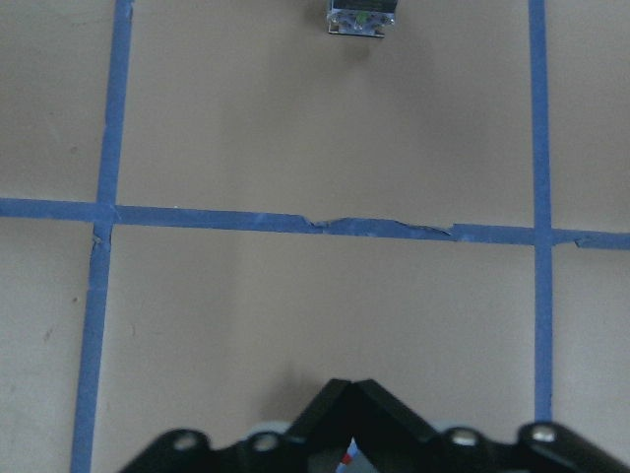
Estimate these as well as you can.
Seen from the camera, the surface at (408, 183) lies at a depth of 25.2cm.
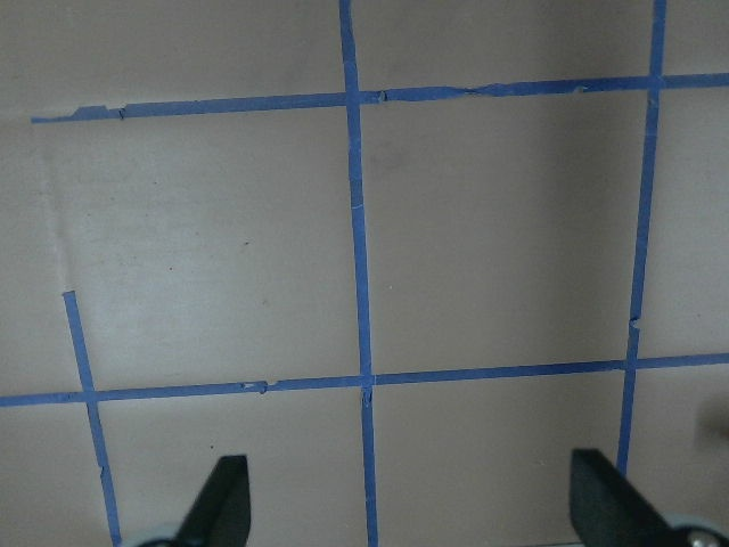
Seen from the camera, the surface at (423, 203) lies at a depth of 43.6cm.
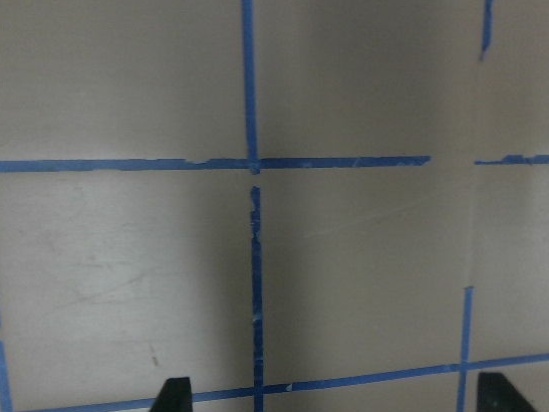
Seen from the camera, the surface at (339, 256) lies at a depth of 48.2cm.
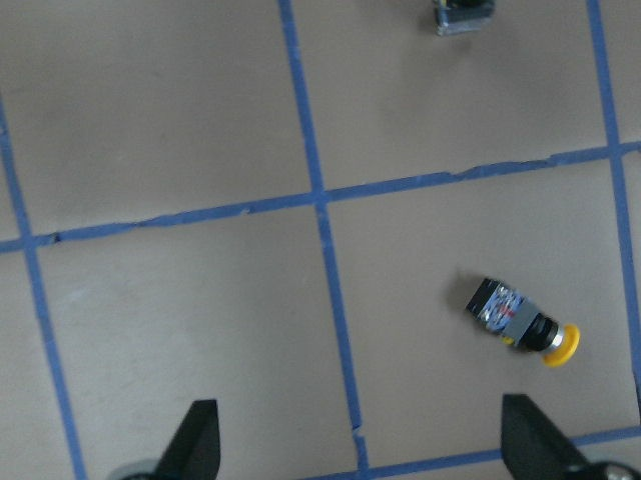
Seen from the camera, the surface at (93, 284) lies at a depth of 37.9cm.
